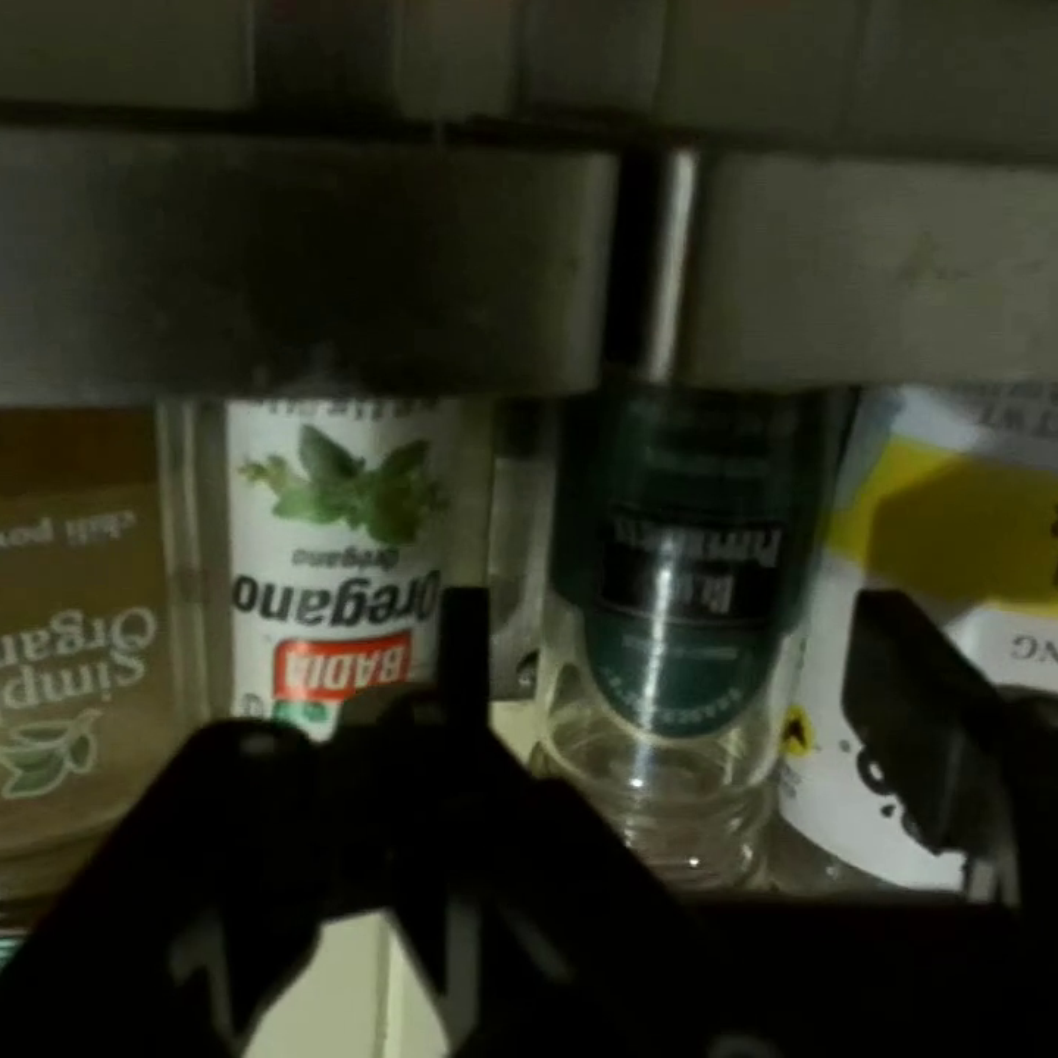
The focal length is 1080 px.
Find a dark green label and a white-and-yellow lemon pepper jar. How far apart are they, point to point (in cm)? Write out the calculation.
Dark green label: pixel (675, 645), depth ≈ 16.5 cm
White-and-yellow lemon pepper jar: pixel (1005, 588), depth ≈ 16.5 cm
Offset across the image ≈ 5.1 cm
Depth offset = 16.5 − 16.5 = 0.0 cm
Distance = √(offset across the image² + depth offset²) = √(5.1² + 0.0²) = 5.1 cm
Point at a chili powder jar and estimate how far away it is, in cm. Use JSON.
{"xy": [6, 617], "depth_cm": 13.5}
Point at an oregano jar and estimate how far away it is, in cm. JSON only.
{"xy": [337, 588], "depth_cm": 15.6}
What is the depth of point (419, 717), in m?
0.12
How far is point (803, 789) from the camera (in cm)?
19.9
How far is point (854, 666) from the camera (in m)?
0.17
